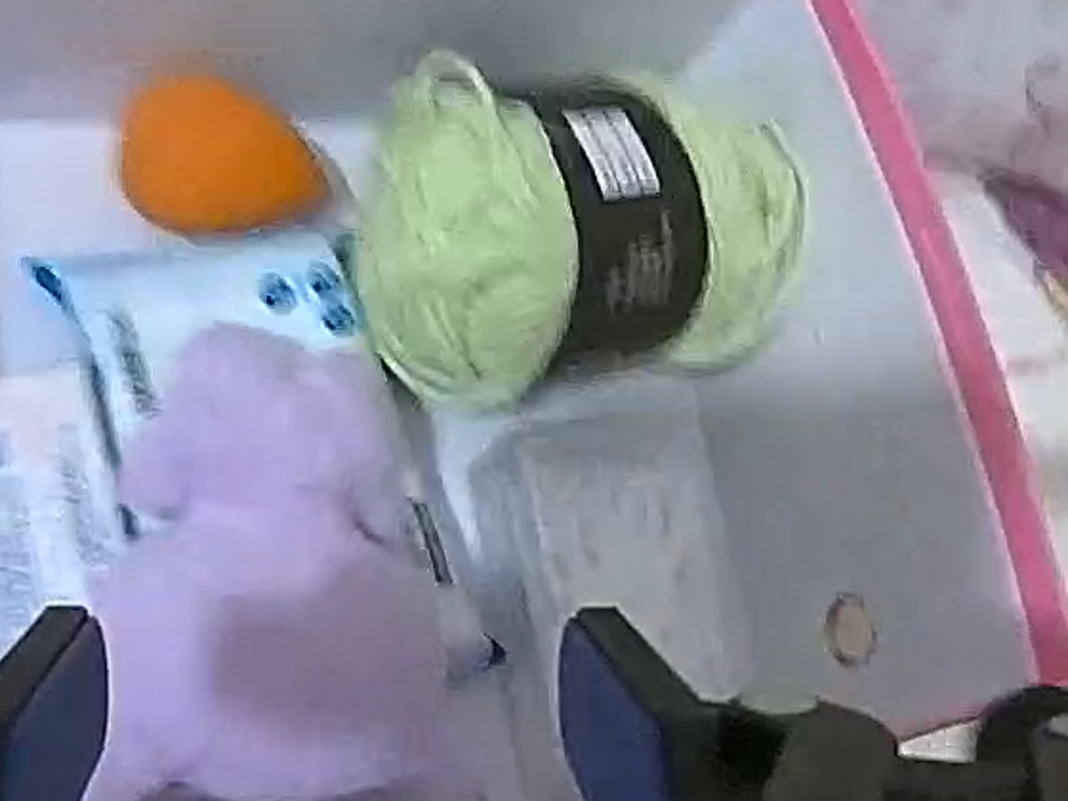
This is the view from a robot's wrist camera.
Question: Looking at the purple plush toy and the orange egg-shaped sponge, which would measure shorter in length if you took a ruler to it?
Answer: orange egg-shaped sponge

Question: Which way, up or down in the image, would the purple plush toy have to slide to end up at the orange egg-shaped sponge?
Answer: up

